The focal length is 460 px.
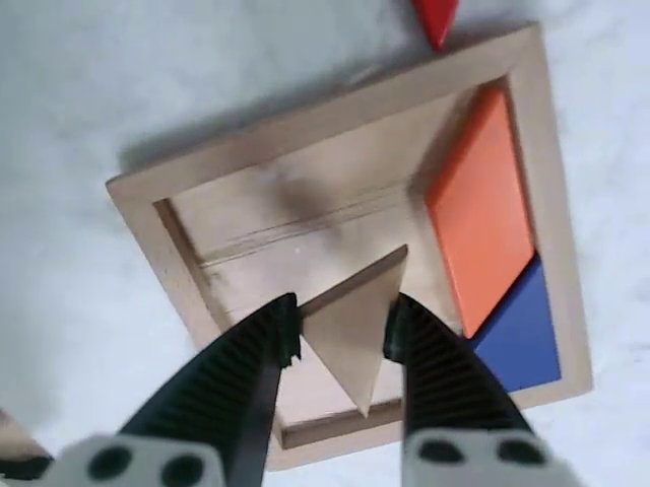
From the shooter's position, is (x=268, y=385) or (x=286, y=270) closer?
(x=268, y=385)

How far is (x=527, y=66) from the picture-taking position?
0.401 feet

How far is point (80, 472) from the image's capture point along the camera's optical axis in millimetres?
70

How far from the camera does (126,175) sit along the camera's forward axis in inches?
5.37

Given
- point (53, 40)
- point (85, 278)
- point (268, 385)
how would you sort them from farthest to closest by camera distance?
point (85, 278), point (53, 40), point (268, 385)

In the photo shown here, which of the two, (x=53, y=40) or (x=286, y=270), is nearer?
(x=53, y=40)

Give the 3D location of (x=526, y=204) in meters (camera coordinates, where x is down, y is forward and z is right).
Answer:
(-0.010, 0.144, 0.064)

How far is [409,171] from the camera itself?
144 mm

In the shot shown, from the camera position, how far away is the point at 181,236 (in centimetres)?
14.9

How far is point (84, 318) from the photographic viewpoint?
16.2cm

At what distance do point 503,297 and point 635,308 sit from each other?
57mm

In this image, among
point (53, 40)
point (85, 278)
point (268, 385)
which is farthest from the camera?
point (85, 278)

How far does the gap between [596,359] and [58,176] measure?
8.02 inches

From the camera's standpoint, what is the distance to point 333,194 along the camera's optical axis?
5.76 inches

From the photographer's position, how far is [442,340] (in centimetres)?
10.7

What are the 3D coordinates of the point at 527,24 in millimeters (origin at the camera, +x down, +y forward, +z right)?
(-58, 126, 56)

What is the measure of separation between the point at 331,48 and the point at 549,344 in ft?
0.41

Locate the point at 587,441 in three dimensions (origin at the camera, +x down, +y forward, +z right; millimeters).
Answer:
(89, 200, 116)

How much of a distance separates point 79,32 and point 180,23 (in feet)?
0.09

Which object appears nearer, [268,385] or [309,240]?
[268,385]

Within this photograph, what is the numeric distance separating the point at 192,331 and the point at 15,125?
8.2cm

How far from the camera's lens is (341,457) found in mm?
194

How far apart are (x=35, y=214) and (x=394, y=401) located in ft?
0.47
